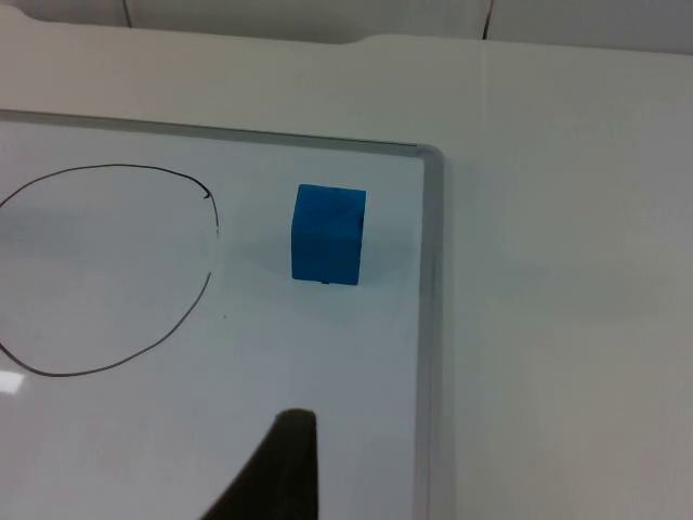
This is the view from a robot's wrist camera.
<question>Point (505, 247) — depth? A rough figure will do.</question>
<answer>~51 centimetres</answer>
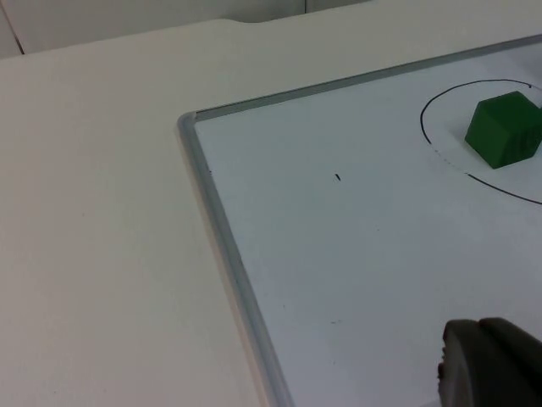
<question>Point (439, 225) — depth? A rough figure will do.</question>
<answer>~48 centimetres</answer>
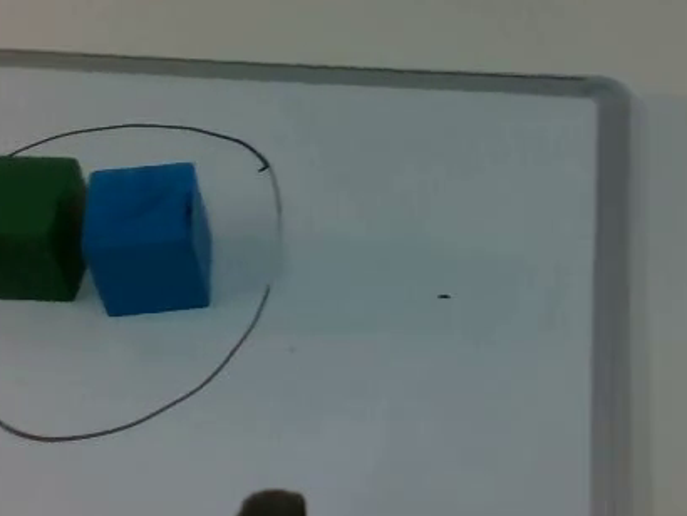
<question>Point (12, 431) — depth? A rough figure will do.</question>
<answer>~45 centimetres</answer>
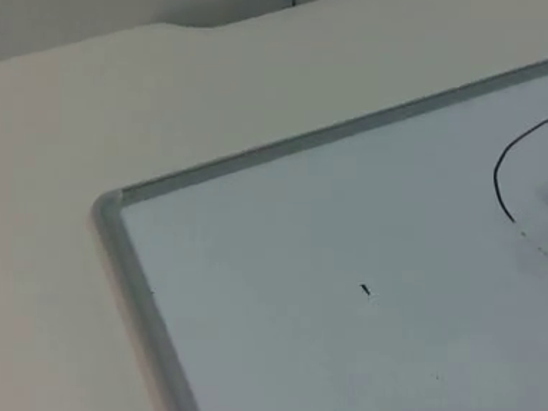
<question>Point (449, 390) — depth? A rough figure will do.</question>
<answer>~47 centimetres</answer>
